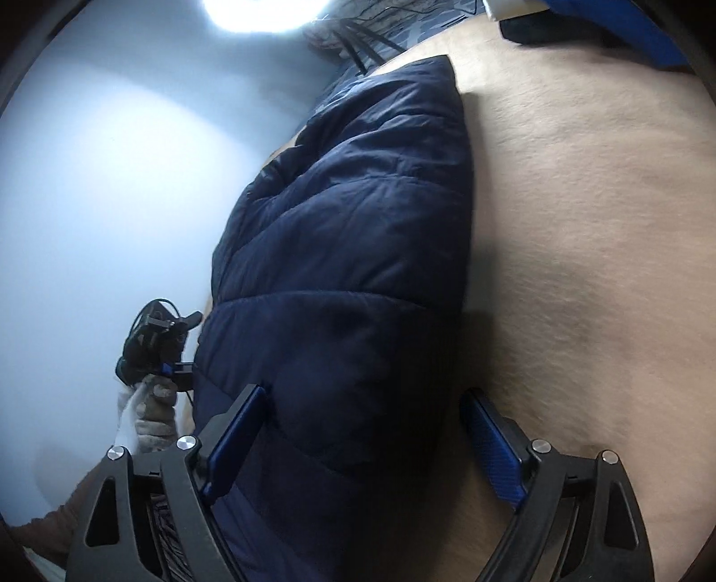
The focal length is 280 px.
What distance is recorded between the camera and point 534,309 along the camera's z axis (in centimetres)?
10.3

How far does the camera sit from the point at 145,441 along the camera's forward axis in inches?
7.66

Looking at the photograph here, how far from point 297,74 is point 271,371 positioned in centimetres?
83.5

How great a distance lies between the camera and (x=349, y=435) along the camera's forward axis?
87 millimetres

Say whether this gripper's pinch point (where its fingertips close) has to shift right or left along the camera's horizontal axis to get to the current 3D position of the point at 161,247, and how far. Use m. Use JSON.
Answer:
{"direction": "left", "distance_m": 0.372}

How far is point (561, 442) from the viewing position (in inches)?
2.93

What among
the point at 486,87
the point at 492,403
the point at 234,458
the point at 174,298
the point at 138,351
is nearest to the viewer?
the point at 234,458

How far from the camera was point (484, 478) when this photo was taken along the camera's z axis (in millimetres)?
93

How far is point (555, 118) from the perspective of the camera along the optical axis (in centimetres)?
10.9

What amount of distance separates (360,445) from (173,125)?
66.4 cm

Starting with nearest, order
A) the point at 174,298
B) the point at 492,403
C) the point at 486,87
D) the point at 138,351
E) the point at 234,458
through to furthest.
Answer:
the point at 234,458 → the point at 492,403 → the point at 486,87 → the point at 138,351 → the point at 174,298

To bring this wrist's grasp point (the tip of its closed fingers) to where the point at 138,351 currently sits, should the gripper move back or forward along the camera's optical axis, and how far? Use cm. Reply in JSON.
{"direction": "forward", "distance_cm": 7.9}

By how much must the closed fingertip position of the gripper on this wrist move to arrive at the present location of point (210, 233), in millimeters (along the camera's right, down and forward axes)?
(-294, -177, 339)

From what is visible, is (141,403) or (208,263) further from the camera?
(208,263)

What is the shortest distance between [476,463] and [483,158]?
174 millimetres

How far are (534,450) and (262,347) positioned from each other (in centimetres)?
12.1

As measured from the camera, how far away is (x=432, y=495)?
0.351 ft

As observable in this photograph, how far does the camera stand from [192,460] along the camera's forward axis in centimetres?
6.2

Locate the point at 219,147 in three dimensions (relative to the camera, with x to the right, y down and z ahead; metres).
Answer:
(-0.303, -0.340, 0.465)

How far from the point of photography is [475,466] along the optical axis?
9.8cm

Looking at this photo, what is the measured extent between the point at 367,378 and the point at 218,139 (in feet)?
2.028

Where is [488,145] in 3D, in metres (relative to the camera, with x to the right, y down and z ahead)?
(0.085, -0.107, 0.148)

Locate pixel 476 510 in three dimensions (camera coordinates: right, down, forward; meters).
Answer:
(0.050, 0.090, 0.088)

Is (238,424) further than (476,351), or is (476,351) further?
(476,351)

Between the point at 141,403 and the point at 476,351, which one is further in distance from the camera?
the point at 141,403

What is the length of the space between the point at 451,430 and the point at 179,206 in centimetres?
56.1

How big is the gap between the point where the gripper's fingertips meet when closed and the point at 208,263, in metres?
0.462
